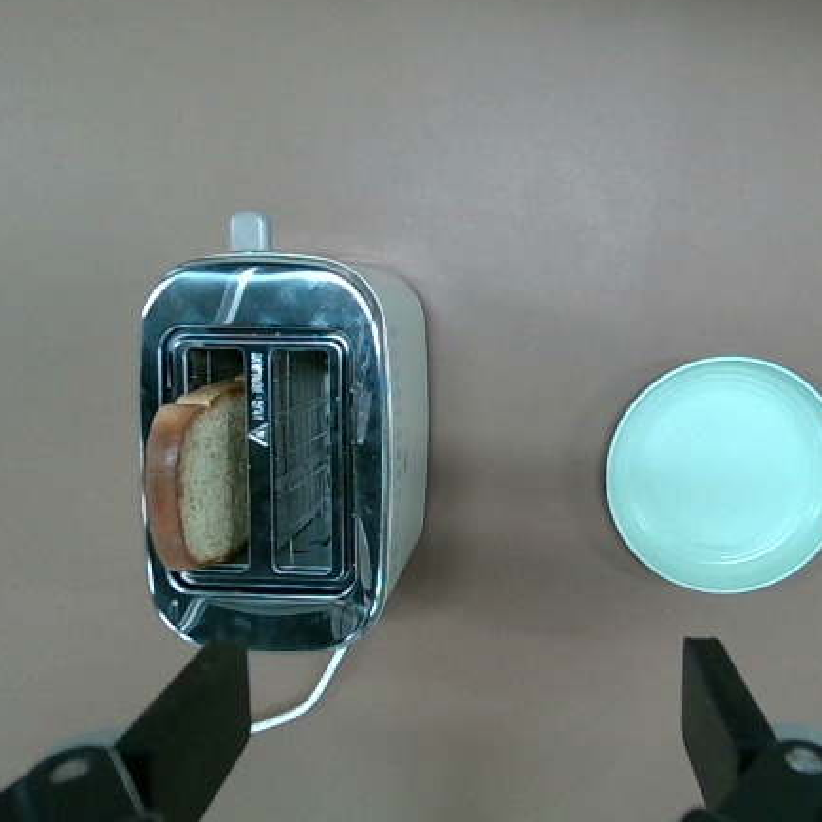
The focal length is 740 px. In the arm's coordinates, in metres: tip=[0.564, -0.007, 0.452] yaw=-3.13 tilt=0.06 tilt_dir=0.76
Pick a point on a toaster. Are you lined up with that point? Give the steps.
Toaster: pixel (321, 336)
Where the gripper would land: (525, 379)
Error right in the image ≈ -0.114 m
Error up in the image ≈ 0.052 m
Image right, in the arm's axes = (cos(yaw), sin(yaw)) = (cos(-3.13), sin(-3.13)) = (-1.000, -0.012)
Image up, in the arm's axes = (-sin(yaw), cos(yaw)) = (0.012, -1.000)
Move = error right * image right + error up * image up = -0.114 * (-1.000, -0.012) + 0.052 * (0.012, -1.000) = (0.115, -0.051) m
New position = tip + move = (0.564, -0.007) + (0.115, -0.051) = (0.679, -0.058) m
Distance to move = sqrt(0.115^2 + (-0.051)^2) = 0.126 m
Lined up (within 0.02 m)? 0.126 >= 0.02, so no
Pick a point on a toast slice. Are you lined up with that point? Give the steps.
Toast slice: pixel (198, 523)
Where the gripper would land: (525, 379)
Error right in the image ≈ -0.183 m
Error up in the image ≈ -0.052 m
Image right, in the arm's axes = (cos(yaw), sin(yaw)) = (cos(-3.13), sin(-3.13)) = (-1.000, -0.012)
Image up, in the arm's axes = (-sin(yaw), cos(yaw)) = (0.012, -1.000)
Move = error right * image right + error up * image up = -0.183 * (-1.000, -0.012) + (-0.052) * (0.012, -1.000) = (0.182, 0.054) m
New position = tip + move = (0.564, -0.007) + (0.182, 0.054) = (0.746, 0.047) m
Distance to move = sqrt(0.182^2 + 0.054^2) = 0.190 m
Lined up (within 0.02 m)? 0.190 >= 0.02, so no
